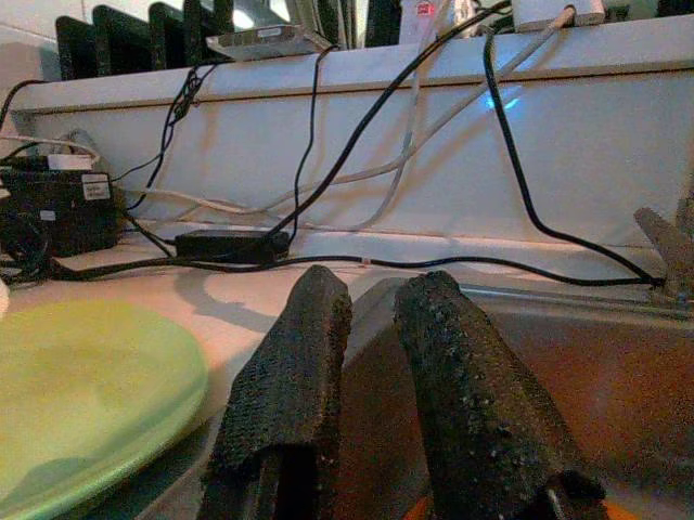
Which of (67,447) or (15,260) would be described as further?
(15,260)

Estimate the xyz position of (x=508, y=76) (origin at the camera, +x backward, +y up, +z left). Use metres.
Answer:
(-0.414, 0.177, -0.159)

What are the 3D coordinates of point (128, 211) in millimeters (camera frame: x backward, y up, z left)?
(-626, 68, 313)

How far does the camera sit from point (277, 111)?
1.702 feet

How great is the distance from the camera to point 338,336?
0.081 meters

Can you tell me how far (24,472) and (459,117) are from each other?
1.416ft

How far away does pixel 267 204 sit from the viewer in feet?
1.779

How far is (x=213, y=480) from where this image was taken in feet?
0.195

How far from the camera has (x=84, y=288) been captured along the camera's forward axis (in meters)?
0.430

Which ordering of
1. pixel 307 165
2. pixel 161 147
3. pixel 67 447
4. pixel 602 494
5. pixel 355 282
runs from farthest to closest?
pixel 161 147 → pixel 307 165 → pixel 355 282 → pixel 67 447 → pixel 602 494

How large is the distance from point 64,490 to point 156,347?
0.441 feet

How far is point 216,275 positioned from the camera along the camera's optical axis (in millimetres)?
469

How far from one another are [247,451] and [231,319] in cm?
30.0

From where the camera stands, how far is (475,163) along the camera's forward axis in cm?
44.9

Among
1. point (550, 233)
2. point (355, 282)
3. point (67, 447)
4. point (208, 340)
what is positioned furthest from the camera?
point (355, 282)

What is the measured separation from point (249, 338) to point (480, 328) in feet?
0.830

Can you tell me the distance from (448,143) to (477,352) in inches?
16.37

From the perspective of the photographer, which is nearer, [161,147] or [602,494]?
[602,494]

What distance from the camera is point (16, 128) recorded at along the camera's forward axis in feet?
2.291

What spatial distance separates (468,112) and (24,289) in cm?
47.8

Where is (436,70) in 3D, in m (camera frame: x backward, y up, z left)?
(-0.434, 0.190, -0.094)

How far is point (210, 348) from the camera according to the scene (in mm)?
292

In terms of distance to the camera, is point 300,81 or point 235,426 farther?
point 300,81
